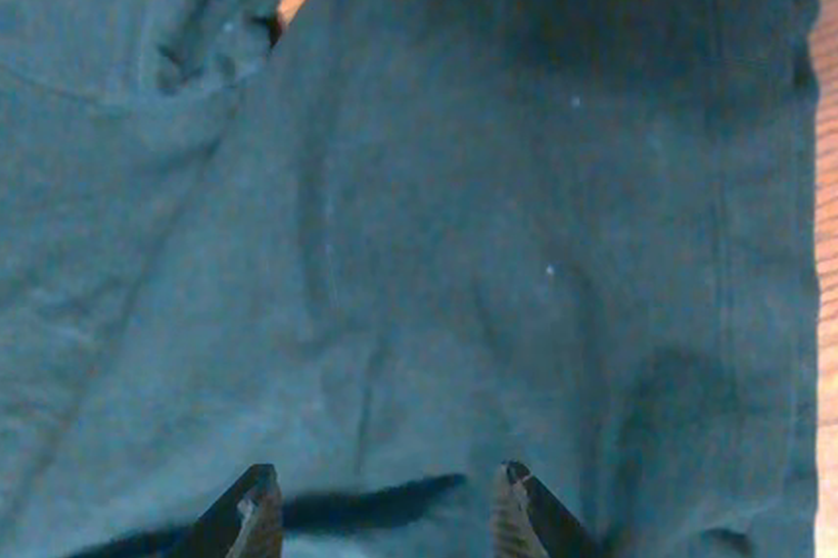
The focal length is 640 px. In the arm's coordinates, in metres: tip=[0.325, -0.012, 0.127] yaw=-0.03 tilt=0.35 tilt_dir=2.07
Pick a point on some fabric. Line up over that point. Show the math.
Fabric: pixel (402, 253)
Going straight down, the gripper lands at: (457, 328)
Offset right in the picture ~ -0.020 m
Offset up in the picture ~ 0.027 m
Picture right, in the arm's axes = (cos(yaw), sin(yaw)) = (cos(-0.03), sin(-0.03)) = (1.000, -0.030)
Picture up, in the arm's axes = (-sin(yaw), cos(yaw)) = (0.030, 1.000)
Move = offset right * picture right + offset up * picture up = -0.020 * (1.000, -0.030) + 0.027 * (0.030, 1.000) = (-0.019, 0.028) m
Goal = tip + move = (0.325, -0.012) + (-0.019, 0.028) = (0.306, 0.016) m
Length of the move = sqrt((-0.019)**2 + 0.028**2) = 0.034 m
Already lined up (within 0.02 m)? 0.034 >= 0.02, so no
